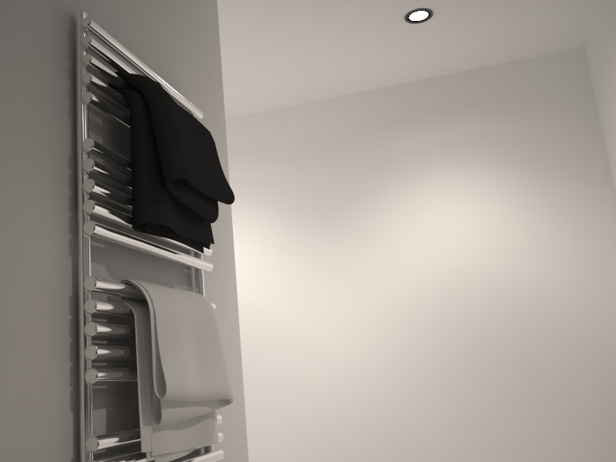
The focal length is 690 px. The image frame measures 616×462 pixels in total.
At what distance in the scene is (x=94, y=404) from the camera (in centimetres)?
108

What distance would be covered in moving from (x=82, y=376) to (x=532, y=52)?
2512 mm

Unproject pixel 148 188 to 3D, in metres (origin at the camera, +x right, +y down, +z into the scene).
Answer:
(-0.28, -0.07, 1.18)

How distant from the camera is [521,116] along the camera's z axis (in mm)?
2957

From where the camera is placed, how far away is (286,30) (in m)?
2.55

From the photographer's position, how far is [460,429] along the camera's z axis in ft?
9.17

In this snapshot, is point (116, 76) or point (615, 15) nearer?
point (116, 76)

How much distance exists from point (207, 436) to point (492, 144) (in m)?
2.09

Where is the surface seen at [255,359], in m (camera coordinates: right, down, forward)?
(-0.23, 0.57, 3.07)

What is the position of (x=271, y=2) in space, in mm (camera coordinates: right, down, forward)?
(-127, -792, 2349)

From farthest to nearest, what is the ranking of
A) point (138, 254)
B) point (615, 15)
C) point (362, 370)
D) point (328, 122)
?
point (328, 122)
point (362, 370)
point (615, 15)
point (138, 254)

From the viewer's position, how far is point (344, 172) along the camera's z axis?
3.12 m

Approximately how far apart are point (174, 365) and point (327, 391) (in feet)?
6.23

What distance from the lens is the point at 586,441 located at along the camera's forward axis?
267cm

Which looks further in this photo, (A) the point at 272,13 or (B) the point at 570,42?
(B) the point at 570,42

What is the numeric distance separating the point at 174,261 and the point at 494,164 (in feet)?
6.39

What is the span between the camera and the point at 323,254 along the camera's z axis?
121 inches

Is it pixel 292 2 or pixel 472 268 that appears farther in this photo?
pixel 472 268

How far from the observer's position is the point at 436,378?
2.85 meters

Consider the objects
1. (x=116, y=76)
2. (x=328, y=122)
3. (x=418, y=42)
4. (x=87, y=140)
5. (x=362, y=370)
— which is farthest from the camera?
(x=328, y=122)

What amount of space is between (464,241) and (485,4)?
97 centimetres

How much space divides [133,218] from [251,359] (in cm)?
200

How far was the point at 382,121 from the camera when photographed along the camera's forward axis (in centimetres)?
312
